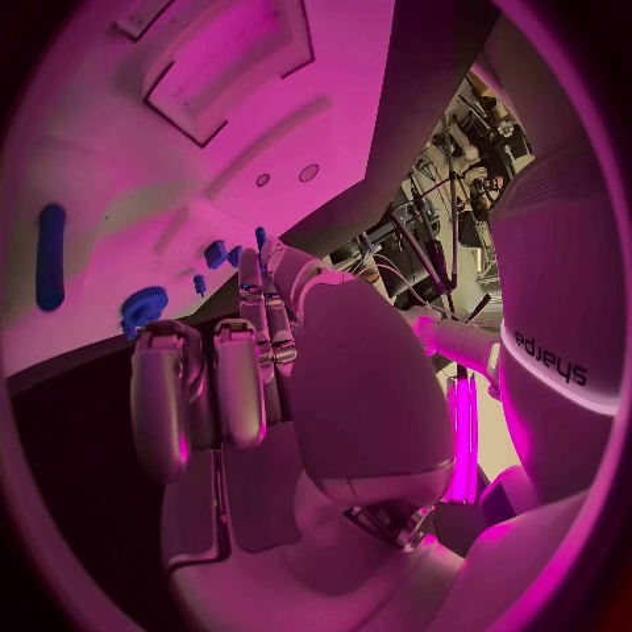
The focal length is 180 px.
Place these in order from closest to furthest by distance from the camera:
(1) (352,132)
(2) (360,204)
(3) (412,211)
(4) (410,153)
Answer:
(1) (352,132), (4) (410,153), (2) (360,204), (3) (412,211)

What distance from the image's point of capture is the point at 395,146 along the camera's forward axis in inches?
7.76

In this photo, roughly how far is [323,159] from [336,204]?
0.144 meters

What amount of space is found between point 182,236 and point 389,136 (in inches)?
9.89

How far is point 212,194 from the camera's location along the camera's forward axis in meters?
0.118

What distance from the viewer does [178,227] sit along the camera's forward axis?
0.119 metres

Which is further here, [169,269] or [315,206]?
[315,206]

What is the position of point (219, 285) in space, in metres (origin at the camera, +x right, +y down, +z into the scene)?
(-0.171, -0.045, 0.300)

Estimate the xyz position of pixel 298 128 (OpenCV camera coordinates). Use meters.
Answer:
(-0.010, -0.112, 0.105)

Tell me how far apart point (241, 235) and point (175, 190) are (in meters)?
0.104

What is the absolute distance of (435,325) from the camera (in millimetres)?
441

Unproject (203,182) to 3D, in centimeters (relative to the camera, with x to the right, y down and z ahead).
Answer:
(-8.0, -7.8, 10.2)

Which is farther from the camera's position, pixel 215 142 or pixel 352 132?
pixel 352 132

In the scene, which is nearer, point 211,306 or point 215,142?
point 215,142

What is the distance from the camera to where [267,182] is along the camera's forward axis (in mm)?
142

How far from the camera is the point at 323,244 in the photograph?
0.484 meters

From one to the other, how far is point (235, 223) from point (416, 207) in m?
0.767

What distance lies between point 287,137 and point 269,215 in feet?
0.307

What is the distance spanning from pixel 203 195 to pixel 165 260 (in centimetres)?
7.6

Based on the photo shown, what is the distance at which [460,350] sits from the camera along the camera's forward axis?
0.370m

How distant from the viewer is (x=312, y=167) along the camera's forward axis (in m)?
0.158

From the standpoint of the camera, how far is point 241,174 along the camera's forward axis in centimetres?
11.7

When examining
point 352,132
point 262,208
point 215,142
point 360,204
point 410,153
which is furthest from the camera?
point 360,204
